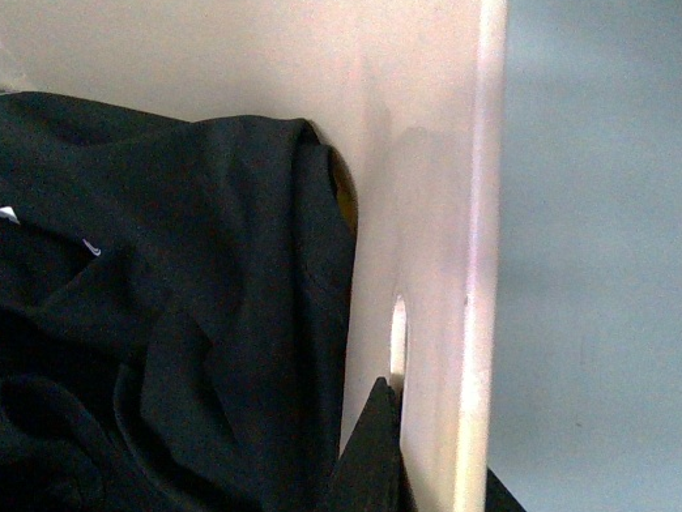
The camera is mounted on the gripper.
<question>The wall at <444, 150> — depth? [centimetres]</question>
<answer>Roughly 7.9 cm from the viewpoint.</answer>
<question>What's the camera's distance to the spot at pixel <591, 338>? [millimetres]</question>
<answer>Maybe 337 mm.</answer>
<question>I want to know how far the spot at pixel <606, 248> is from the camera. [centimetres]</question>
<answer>The depth is 34.8 cm.</answer>
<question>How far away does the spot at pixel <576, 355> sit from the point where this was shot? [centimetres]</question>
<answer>Looks like 33.5 cm.</answer>
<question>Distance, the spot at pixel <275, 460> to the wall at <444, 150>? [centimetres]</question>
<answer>My estimate is 13.3 cm.</answer>
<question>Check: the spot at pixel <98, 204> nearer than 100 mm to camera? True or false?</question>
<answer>False.</answer>
